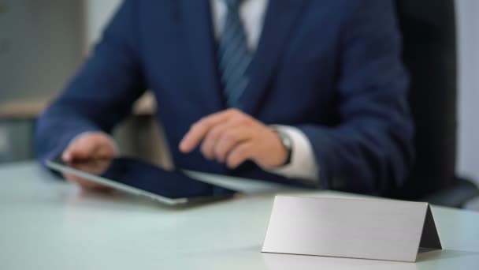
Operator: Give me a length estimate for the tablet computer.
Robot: 0.24 meters.
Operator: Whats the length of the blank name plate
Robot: 0.16 meters.
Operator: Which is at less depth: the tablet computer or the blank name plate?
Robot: The blank name plate.
